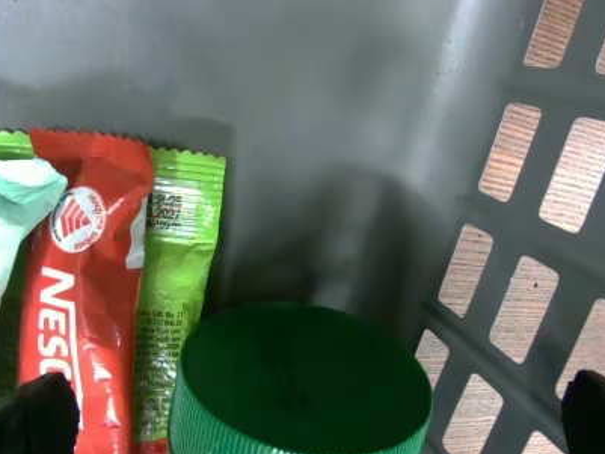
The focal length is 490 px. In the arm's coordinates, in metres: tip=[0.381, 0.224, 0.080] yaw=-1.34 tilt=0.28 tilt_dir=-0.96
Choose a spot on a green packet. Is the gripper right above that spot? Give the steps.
Green packet: pixel (189, 172)
Going straight down, the gripper lands at: (268, 268)
Gap right in the picture ≈ -0.021 m
Gap up in the picture ≈ 0.032 m
Picture right, in the arm's axes = (cos(yaw), sin(yaw)) = (cos(-1.34), sin(-1.34)) = (0.229, -0.973)
Picture up, in the arm's axes = (-sin(yaw), cos(yaw)) = (0.973, 0.229)
Move = gap right × picture right + gap up × picture up = -0.021 × (0.229, -0.973) + 0.032 × (0.973, 0.229) = (0.026, 0.028) m
Goal = tip + move = (0.381, 0.224) + (0.026, 0.028) = (0.407, 0.252) m
Length of the move = √(0.026² + 0.028²) = 0.038 m
Lined up (within 0.02 m)? 0.038 ≥ 0.02, so no
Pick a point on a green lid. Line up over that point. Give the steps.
Green lid: pixel (302, 406)
Going straight down, the gripper lands at: (268, 268)
Gap right in the picture ≈ 0.001 m
Gap up in the picture ≈ -0.015 m
Picture right, in the arm's axes = (cos(yaw), sin(yaw)) = (cos(-1.34), sin(-1.34)) = (0.229, -0.973)
Picture up, in the arm's axes = (-sin(yaw), cos(yaw)) = (0.973, 0.229)
Move = gap right × picture right + gap up × picture up = 0.001 × (0.229, -0.973) + (-0.015) × (0.973, 0.229) = (-0.014, -0.004) m
Goal = tip + move = (0.381, 0.224) + (-0.014, -0.004) = (0.367, 0.220) m
Length of the move = √((-0.014)² + (-0.004)²) = 0.015 m
Lined up already (within 0.02 m)? 0.015 < 0.02, so yes
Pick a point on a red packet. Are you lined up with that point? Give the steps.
Red packet: pixel (85, 263)
Going straight down, the gripper lands at: (268, 268)
Gap right in the picture ≈ -0.046 m
Gap up in the picture ≈ 0.016 m
Picture right, in the arm's axes = (cos(yaw), sin(yaw)) = (cos(-1.34), sin(-1.34)) = (0.229, -0.973)
Picture up, in the arm's axes = (-sin(yaw), cos(yaw)) = (0.973, 0.229)
Move = gap right × picture right + gap up × picture up = -0.046 × (0.229, -0.973) + 0.016 × (0.973, 0.229) = (0.005, 0.048) m
Goal = tip + move = (0.381, 0.224) + (0.005, 0.048) = (0.386, 0.272) m
Length of the move = √(0.005² + 0.048²) = 0.048 m
Lined up (within 0.02 m)? 0.048 ≥ 0.02, so no
